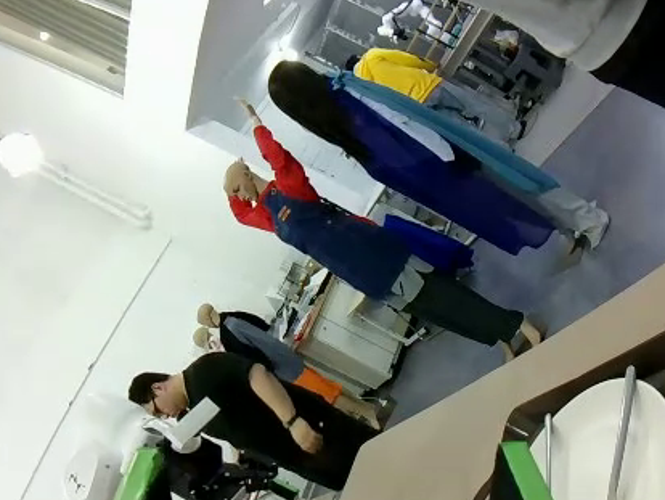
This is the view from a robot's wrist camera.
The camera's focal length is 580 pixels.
(1) Work out which of pixel (203, 442) and pixel (13, 344) is closer to the camera. Answer in a sentence.
Solution: Looking at pixel (203, 442) and pixel (13, 344), what sits nearer the lens is pixel (203, 442).
(2) Camera distance of pixel (106, 301), in m? A rough figure will do. Answer in a sentence.
Solution: The z-distance from the camera to pixel (106, 301) is 5.0 m.
(3) Which is further into the scene, pixel (582, 102) or pixel (228, 272)? Answer in a sentence.
Solution: Comparing how far pixel (582, 102) and pixel (228, 272) are from the camera, the farther is pixel (228, 272).
(4) If you stretched a string from pixel (61, 295) straight to pixel (13, 344), how long would it be, in m? A rough figure will do. Answer in a sentence.
Solution: Pixel (13, 344) lies at a distance from pixel (61, 295) of about 0.6 m.
(5) How far is pixel (61, 295) from where the picture was taken, in m? A rough figure will do. Answer in a sentence.
Solution: From the lens, pixel (61, 295) is about 4.8 m away.
